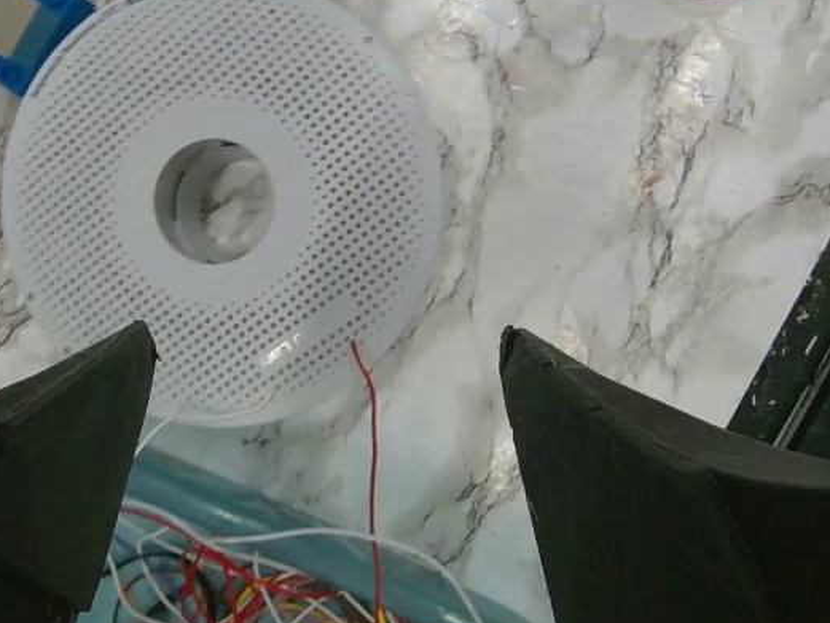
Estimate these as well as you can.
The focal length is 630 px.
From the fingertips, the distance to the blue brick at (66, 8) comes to 276 mm.
